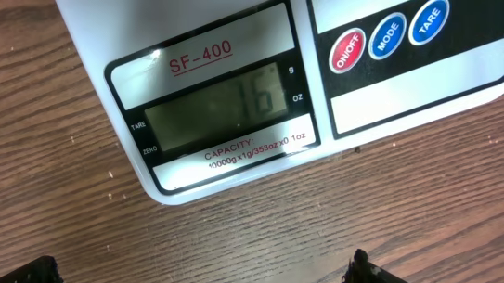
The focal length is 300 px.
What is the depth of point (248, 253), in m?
0.151
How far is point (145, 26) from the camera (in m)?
0.101
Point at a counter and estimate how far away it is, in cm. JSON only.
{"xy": [4, 139], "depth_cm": 13.5}
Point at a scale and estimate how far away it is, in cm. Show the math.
Position in the image: (216, 102)
Edges: (102, 102), (485, 102)
Apparent size = 485 - 102 = 383 px
True size ≈ 14.6 cm
Distance = focal length × true size / apparent size = 300 × 14.6 / 383 = 11.4 cm
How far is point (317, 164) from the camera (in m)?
0.138
